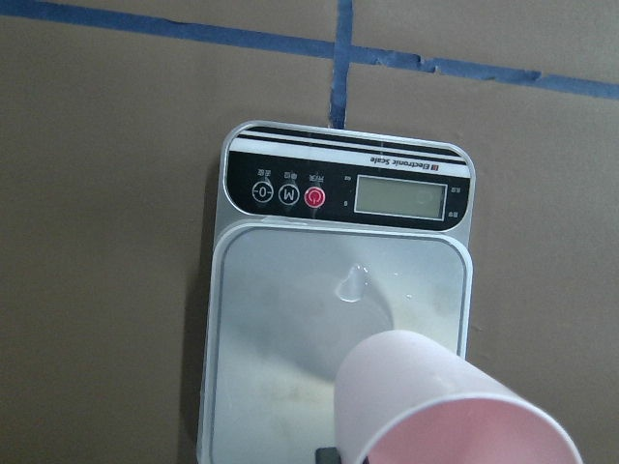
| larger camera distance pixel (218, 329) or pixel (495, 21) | pixel (495, 21) |
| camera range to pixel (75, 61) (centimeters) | 24.9 |
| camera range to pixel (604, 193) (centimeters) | 30.5 |
